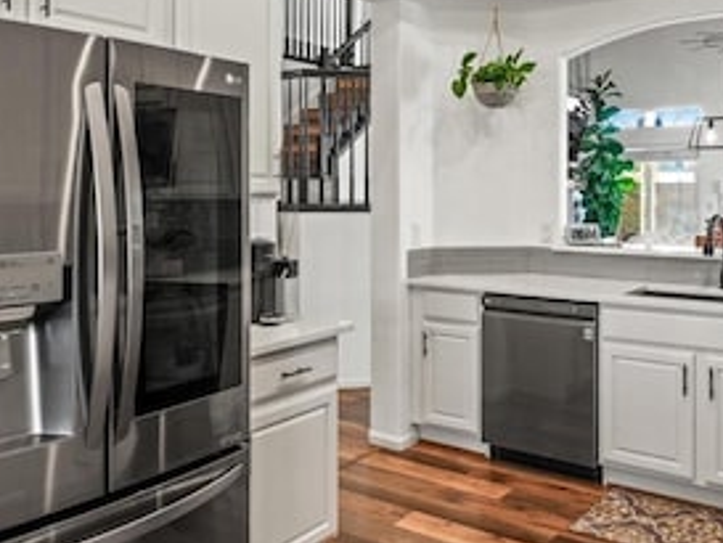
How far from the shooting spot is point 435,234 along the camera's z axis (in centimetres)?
458

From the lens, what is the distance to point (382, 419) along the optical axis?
4.53 m

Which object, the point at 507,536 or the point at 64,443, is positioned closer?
the point at 64,443

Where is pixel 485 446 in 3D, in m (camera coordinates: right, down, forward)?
(0.66, 0.89, 4.28)

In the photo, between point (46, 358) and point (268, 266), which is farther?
point (268, 266)

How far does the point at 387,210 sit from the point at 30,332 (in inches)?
107

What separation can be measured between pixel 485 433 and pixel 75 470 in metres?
2.66

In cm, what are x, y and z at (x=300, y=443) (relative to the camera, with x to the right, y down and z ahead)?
(-20, 59, 294)

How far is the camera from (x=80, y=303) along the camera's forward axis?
1.84m

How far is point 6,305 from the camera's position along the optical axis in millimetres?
1734

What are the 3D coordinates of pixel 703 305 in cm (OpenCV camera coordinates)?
(151, 15, 350)

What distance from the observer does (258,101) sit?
2.94 m

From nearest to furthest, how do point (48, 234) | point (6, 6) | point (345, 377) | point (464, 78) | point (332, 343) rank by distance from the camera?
point (48, 234) → point (6, 6) → point (332, 343) → point (464, 78) → point (345, 377)

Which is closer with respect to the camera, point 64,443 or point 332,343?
point 64,443

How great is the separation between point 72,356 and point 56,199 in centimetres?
34

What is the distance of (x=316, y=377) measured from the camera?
9.79 feet

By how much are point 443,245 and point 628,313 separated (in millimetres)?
1237

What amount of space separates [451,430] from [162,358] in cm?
258

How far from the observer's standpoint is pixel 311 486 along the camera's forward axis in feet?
9.84

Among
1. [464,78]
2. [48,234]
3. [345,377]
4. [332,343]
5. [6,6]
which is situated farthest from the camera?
[345,377]

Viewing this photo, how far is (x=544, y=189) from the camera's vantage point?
4.47 metres

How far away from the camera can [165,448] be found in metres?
2.09

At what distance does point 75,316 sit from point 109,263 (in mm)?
133
